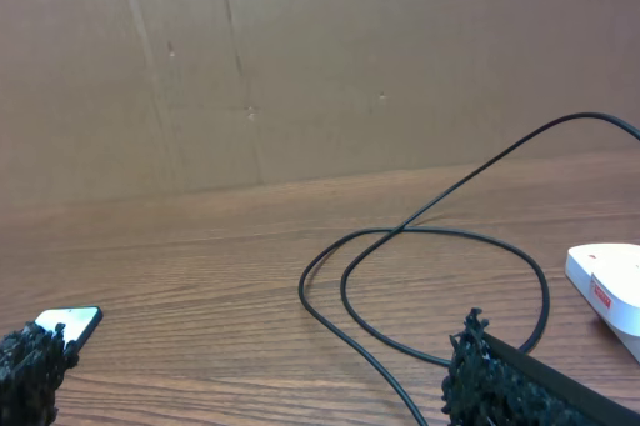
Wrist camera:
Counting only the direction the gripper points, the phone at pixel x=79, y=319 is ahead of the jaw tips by 25.9 centimetres.
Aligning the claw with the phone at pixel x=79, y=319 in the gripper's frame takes 19.1 centimetres to the left and 21.8 centimetres down.
